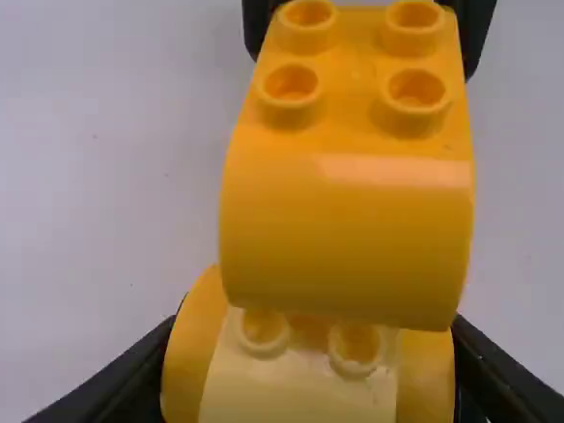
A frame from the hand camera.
To bring the fingertips to the yellow block seen at (348, 195), the gripper must move 0 centimetres right, 5 centimetres up and 3 centimetres back.
